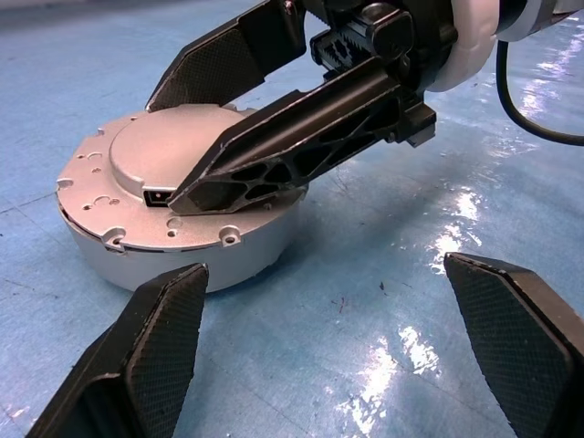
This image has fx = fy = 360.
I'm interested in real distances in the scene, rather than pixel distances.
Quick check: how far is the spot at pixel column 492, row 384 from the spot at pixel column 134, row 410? About 75mm.
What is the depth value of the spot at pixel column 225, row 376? About 116mm.
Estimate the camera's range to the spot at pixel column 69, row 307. About 130mm.
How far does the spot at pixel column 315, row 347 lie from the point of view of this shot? About 125mm.
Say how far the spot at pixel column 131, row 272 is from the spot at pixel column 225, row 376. About 45mm.
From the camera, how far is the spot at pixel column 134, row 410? About 61mm.
